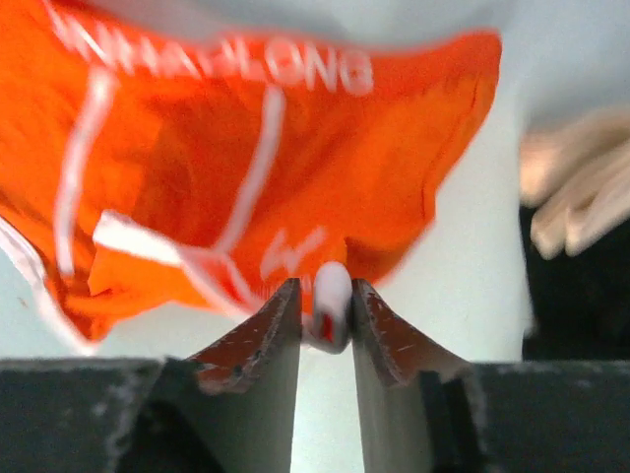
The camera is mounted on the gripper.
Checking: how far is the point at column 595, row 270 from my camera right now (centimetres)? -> Roughly 22.6 centimetres.
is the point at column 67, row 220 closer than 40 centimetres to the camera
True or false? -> True
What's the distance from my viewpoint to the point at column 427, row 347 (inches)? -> It's 3.4 inches away.
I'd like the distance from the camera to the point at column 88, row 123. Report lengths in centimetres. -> Roughly 27.1 centimetres.
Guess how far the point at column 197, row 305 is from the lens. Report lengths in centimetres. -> I'd say 27.6 centimetres.
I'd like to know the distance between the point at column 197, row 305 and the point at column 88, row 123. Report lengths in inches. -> approx 5.3 inches
